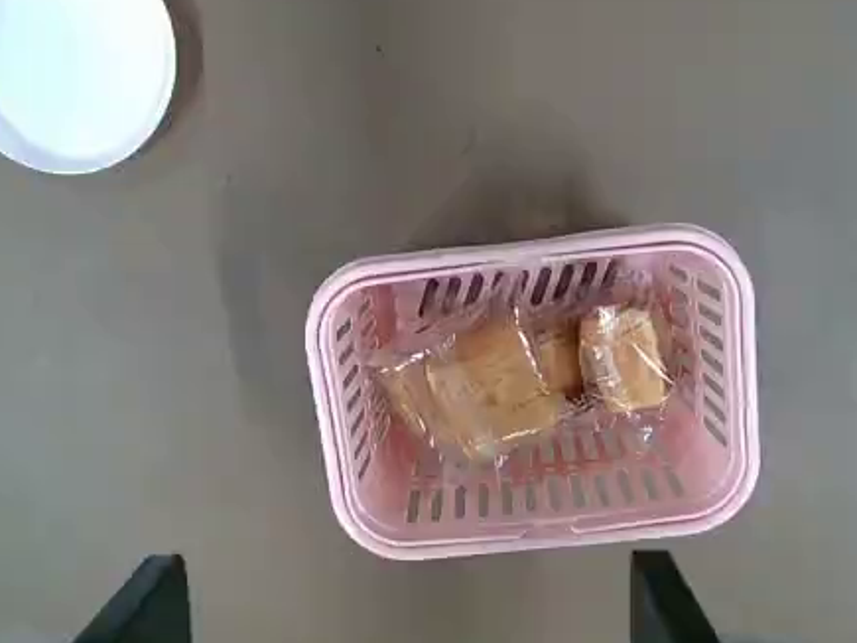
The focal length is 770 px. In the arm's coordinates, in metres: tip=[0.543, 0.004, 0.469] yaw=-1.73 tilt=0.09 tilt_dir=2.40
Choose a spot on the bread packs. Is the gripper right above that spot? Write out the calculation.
Bread packs: at (505, 375)
Going straight down, the gripper lands at: (476, 248)
Error right in the picture ≈ 0.022 m
Error up in the picture ≈ -0.066 m
Picture right, in the arm's axes = (cos(yaw), sin(yaw)) = (cos(-1.73), sin(-1.73)) = (-0.159, -0.987)
Picture up, in the arm's axes = (-sin(yaw), cos(yaw)) = (0.987, -0.159)
Move = error right × picture right + error up × picture up = 0.022 × (-0.159, -0.987) + (-0.066) × (0.987, -0.159) = (-0.069, -0.011) m
New position = tip + move = (0.543, 0.004) + (-0.069, -0.011) = (0.474, -0.007) m
Length of the move = √((-0.069)² + (-0.011)²) = 0.070 m
Lined up (within 0.02 m)? 0.070 ≥ 0.02, so no
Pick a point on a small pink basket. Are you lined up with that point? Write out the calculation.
Small pink basket: at (527, 513)
Going straight down, the gripper lands at: (476, 248)
Error right in the picture ≈ 0.036 m
Error up in the picture ≈ -0.154 m
Picture right, in the arm's axes = (cos(yaw), sin(yaw)) = (cos(-1.73), sin(-1.73)) = (-0.159, -0.987)
Picture up, in the arm's axes = (-sin(yaw), cos(yaw)) = (0.987, -0.159)
Move = error right × picture right + error up × picture up = 0.036 × (-0.159, -0.987) + (-0.154) × (0.987, -0.159) = (-0.158, -0.011) m
New position = tip + move = (0.543, 0.004) + (-0.158, -0.011) = (0.385, -0.007) m
Length of the move = √((-0.158)² + (-0.011)²) = 0.158 m
Lined up (within 0.02 m)? 0.158 ≥ 0.02, so no
